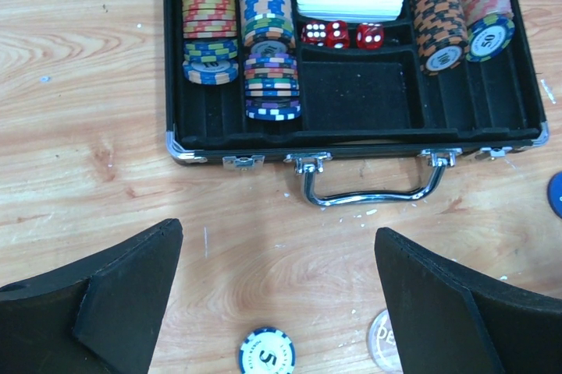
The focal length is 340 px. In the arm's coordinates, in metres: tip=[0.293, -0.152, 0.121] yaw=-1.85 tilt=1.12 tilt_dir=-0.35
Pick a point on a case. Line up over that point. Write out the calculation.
Case: at (384, 111)
Spot straight below the gripper: (259, 249)
Error right in the image ≈ 0.101 m
Error up in the image ≈ 0.116 m
Image right, in the arm's axes = (cos(yaw), sin(yaw)) = (cos(-1.85), sin(-1.85)) = (-0.276, -0.961)
Image up, in the arm's axes = (-sin(yaw), cos(yaw)) = (0.961, -0.276)
Move = error right × image right + error up × image up = 0.101 × (-0.276, -0.961) + 0.116 × (0.961, -0.276) = (0.084, -0.129) m
Target = tip + move = (0.293, -0.152) + (0.084, -0.129) = (0.377, -0.281) m
Distance to move = √(0.084² + (-0.129)²) = 0.154 m
Lined up to begin with (within 0.02 m)? 0.154 ≥ 0.02, so no
